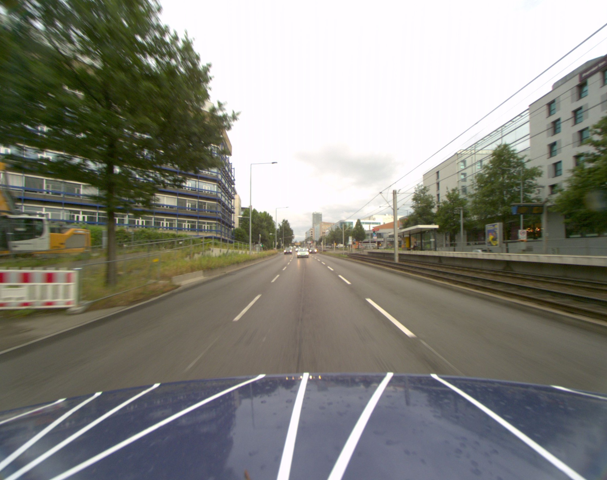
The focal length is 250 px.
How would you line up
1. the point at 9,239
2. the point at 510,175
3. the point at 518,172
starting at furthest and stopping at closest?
the point at 510,175 → the point at 518,172 → the point at 9,239

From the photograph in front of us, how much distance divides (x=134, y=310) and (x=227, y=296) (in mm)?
2689

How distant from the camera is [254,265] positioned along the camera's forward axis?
23.6m

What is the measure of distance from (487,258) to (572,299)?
10.5m

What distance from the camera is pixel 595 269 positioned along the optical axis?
428 inches

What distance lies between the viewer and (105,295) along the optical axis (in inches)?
298

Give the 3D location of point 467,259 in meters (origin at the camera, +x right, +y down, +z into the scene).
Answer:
(13.41, 1.62, 20.02)

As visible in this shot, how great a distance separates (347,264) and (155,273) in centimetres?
1524

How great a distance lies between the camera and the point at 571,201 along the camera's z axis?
2110 centimetres

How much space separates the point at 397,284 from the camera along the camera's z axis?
10.2 meters

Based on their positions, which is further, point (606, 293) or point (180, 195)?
point (180, 195)

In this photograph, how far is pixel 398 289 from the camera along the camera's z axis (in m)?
8.99

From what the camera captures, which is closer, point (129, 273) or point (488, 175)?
point (129, 273)

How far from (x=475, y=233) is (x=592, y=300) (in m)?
54.1

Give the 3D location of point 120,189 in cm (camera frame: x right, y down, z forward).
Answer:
(-543, -147, 750)

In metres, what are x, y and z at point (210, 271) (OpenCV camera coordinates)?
(-5.15, 1.76, 13.78)

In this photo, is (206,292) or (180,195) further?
(180,195)

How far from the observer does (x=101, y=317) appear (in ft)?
21.1

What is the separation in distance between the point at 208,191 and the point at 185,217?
264 inches

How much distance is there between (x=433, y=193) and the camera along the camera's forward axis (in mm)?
64256

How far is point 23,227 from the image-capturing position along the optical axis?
36.1 feet

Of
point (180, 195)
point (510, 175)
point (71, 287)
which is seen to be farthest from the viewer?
point (180, 195)

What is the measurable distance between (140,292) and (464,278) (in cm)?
1410
